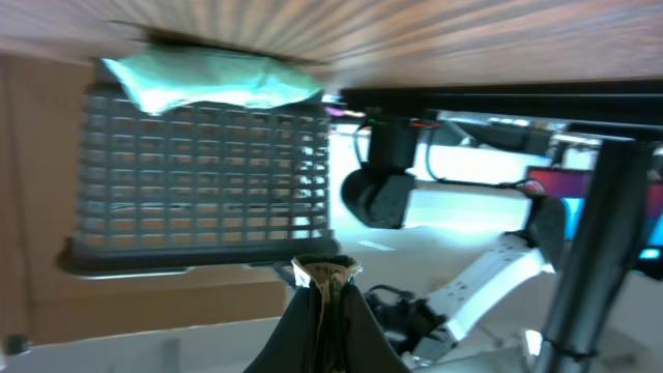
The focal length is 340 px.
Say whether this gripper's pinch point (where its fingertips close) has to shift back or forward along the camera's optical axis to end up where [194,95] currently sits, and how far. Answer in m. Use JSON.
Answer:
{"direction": "forward", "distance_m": 0.095}

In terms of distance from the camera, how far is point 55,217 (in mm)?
813

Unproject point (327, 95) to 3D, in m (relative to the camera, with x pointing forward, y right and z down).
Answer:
(0.533, -0.001, -0.142)

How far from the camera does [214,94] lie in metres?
0.20

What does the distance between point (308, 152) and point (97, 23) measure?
0.37m

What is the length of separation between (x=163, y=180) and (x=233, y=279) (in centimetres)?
70.5

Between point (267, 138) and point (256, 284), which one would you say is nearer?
point (267, 138)

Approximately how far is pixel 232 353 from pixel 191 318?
207.5cm

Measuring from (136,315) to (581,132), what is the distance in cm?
117.9

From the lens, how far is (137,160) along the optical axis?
43.9 cm

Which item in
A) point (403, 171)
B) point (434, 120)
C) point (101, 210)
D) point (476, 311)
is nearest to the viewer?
point (434, 120)

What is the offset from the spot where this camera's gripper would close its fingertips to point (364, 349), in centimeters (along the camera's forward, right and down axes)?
(-3.2, 0.7, -0.4)

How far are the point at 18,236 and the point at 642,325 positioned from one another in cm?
462.0

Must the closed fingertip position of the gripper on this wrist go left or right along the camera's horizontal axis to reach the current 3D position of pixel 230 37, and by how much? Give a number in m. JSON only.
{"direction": "left", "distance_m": 0.048}

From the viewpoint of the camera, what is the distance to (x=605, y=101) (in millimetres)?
170

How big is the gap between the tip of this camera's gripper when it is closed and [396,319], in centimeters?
40.8

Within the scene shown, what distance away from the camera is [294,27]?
13.3cm

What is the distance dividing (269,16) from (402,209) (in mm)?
305

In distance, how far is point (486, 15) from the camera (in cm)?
9.0

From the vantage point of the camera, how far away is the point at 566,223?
1.519 feet

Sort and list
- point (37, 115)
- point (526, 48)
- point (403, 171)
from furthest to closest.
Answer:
point (37, 115) → point (403, 171) → point (526, 48)

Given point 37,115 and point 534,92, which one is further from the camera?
point 37,115

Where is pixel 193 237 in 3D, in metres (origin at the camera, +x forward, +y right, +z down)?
(0.479, -0.193, 0.075)

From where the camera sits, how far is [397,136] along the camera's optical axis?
1.232 feet

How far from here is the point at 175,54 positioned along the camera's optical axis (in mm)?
181

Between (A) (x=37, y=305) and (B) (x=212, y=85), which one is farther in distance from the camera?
(A) (x=37, y=305)

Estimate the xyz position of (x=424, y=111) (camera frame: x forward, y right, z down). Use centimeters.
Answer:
(30.8, 8.8, -6.8)
